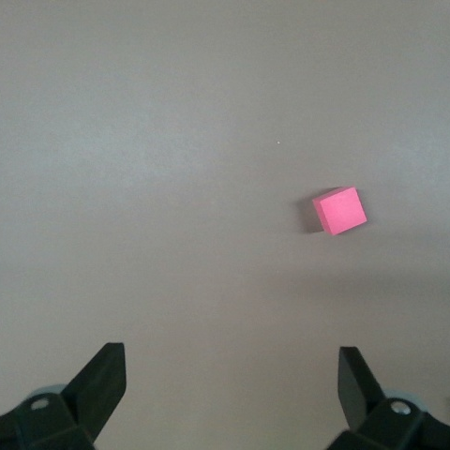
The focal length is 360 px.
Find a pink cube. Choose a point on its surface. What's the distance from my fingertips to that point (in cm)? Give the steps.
Where the fingertips would meet: pixel (232, 366), depth ≈ 16.4 cm
Pink cube: pixel (338, 206), depth ≈ 56.8 cm
Forward = object depth - fingertip depth = 56.8 - 16.4 = 40.4 cm
Right of the fingertips ≈ 14.1 cm
Down from the fingertips ≈ -9.7 cm
Distance = sqrt(forward^2 + right^2 + down^2) = sqrt(40.4^2 + 14.1^2 + (-9.7)^2) = 43.9 cm
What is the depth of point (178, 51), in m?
0.59
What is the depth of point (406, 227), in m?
0.64
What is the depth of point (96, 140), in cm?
60.3
